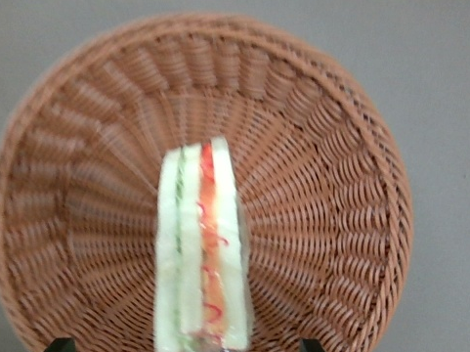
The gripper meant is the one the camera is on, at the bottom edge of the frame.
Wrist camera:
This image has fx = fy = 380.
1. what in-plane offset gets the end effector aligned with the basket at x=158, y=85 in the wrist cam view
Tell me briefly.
1 inch left and 5 inches up, then it's aligned.
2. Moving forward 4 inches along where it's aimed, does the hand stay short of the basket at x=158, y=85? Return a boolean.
True
